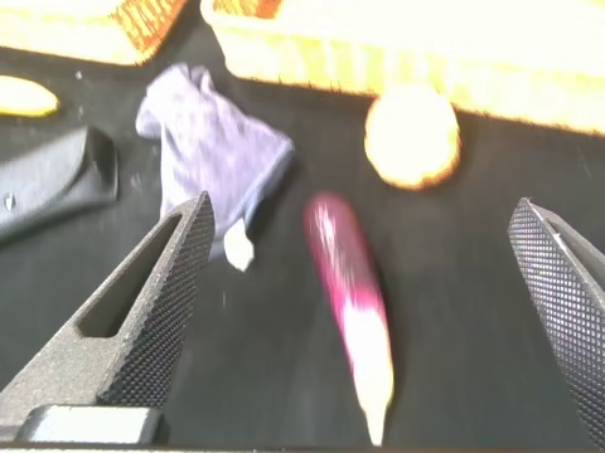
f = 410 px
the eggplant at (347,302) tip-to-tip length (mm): 159
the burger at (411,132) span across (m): 0.08
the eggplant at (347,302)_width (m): 0.03
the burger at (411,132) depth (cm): 32
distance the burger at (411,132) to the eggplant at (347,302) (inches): 5
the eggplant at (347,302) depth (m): 0.28
